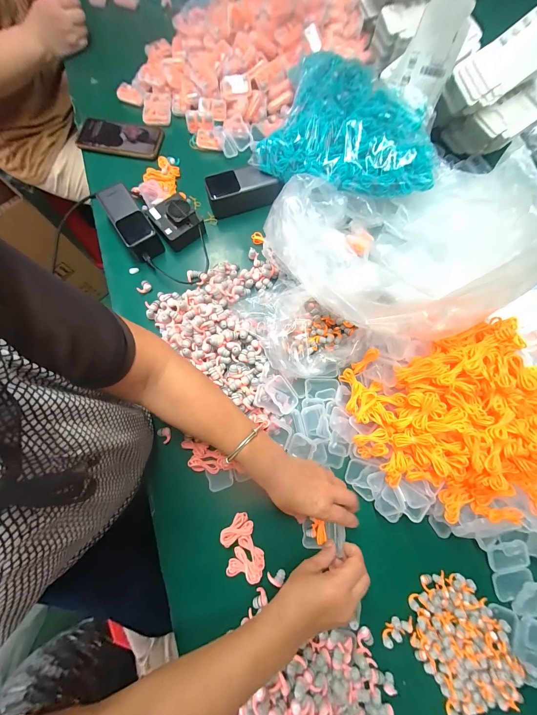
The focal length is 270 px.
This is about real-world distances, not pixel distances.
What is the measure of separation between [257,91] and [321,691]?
36.93 inches

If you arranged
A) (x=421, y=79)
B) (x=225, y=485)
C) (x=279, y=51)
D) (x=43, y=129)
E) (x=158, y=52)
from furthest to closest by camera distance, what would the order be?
1. (x=43, y=129)
2. (x=158, y=52)
3. (x=279, y=51)
4. (x=421, y=79)
5. (x=225, y=485)

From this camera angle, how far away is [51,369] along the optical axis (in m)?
0.20

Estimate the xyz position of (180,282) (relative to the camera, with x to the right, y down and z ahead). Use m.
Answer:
(-0.152, -0.130, 0.472)

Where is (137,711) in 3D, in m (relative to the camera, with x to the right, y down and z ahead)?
(-0.114, 0.309, 0.237)

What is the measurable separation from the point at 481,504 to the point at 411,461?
0.10 m

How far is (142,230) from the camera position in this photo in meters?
0.46

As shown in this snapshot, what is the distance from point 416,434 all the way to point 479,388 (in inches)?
3.72

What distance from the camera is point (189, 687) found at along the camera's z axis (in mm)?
254

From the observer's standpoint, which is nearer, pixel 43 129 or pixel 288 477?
pixel 288 477

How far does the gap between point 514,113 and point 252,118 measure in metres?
0.48

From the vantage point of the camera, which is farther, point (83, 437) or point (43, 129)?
point (43, 129)

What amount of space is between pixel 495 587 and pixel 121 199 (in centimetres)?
82.9

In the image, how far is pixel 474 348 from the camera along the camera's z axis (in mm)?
353

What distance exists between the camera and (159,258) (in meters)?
0.50

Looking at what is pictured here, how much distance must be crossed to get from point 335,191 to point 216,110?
309 millimetres

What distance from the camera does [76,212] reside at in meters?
1.09

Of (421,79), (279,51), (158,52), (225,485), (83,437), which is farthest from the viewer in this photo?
(158,52)

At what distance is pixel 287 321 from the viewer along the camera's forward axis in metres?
0.39

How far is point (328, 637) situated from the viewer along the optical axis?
36.0 centimetres

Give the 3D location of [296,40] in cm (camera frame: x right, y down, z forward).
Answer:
(5.0, -58.1, 49.8)

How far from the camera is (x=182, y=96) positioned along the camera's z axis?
0.54 meters
